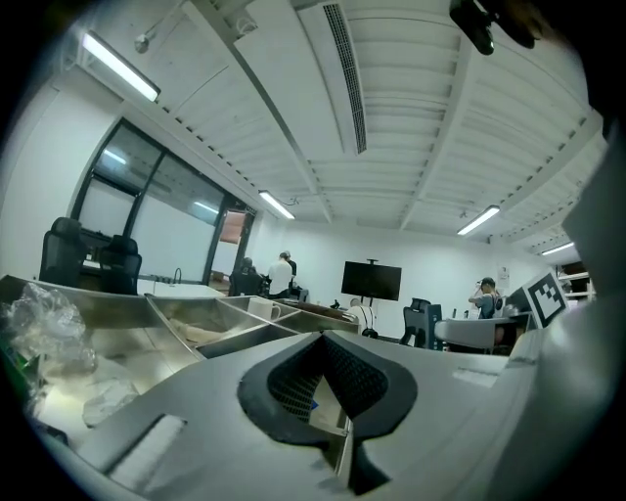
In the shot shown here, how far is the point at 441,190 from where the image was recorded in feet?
5.98

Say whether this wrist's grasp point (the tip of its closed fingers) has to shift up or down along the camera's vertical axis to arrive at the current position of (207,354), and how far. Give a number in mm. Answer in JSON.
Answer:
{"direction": "down", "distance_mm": 100}

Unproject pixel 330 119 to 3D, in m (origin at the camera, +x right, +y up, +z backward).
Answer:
(0.133, 1.181, -1.055)

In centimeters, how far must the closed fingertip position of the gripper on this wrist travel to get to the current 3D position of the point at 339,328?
40.4

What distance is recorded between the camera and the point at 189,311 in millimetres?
315

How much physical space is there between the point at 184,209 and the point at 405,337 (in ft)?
13.58

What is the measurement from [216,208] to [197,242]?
0.81 meters

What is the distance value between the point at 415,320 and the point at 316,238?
9.269 feet

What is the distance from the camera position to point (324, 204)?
3000 mm

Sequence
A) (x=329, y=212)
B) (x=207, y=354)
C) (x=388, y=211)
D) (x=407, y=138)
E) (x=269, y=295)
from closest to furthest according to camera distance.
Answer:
(x=207, y=354) → (x=407, y=138) → (x=269, y=295) → (x=388, y=211) → (x=329, y=212)

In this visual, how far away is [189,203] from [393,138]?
332.1 cm

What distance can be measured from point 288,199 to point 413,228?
313.3cm

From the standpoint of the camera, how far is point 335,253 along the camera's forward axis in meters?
3.59

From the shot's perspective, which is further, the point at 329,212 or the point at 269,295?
the point at 329,212

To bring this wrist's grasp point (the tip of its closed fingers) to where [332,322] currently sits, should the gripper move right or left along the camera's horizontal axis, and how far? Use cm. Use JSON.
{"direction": "right", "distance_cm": 4.9}

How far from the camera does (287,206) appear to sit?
3656 millimetres

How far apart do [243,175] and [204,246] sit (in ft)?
5.33

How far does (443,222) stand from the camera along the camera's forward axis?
267.9 cm

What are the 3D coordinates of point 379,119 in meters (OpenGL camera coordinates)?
(0.657, 1.363, -1.147)

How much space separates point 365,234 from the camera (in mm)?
3513

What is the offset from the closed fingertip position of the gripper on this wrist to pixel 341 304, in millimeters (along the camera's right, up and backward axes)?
(611, -1181, -3177)

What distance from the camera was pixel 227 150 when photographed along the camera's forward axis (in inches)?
75.52

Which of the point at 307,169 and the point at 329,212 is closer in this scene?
the point at 307,169

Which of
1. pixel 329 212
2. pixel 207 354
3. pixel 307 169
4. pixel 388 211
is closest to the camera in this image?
pixel 207 354

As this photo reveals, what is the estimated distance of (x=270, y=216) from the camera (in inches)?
149.00

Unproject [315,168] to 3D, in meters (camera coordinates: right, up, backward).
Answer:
(0.004, 1.324, -2.166)

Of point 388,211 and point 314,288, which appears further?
point 314,288
